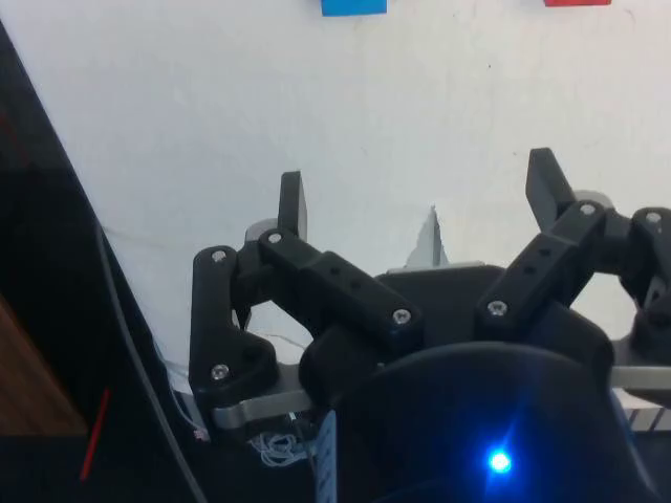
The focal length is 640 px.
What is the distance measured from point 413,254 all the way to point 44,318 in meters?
0.85

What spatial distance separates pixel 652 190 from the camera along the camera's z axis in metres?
0.68

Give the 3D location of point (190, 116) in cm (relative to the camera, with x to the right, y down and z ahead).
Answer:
(-14.2, -14.1, 61.8)

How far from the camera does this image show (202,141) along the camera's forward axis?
0.64 m

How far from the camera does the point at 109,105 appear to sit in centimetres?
61.0

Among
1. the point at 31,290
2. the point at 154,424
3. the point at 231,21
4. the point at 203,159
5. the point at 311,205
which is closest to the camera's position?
the point at 231,21

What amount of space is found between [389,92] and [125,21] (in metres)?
0.24

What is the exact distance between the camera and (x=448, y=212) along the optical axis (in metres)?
0.70

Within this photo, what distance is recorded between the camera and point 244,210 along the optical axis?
70.4 cm

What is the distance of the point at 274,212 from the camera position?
0.71 metres

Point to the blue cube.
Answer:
[354,7]

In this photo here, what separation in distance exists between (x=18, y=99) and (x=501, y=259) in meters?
1.12

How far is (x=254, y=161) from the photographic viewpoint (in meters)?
0.66

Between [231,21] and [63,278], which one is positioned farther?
[63,278]

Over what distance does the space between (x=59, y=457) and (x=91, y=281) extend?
355 mm

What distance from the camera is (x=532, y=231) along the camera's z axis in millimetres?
720

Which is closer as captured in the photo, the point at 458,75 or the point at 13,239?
the point at 458,75

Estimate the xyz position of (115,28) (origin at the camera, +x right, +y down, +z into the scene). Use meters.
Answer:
(-0.191, -0.202, 0.555)
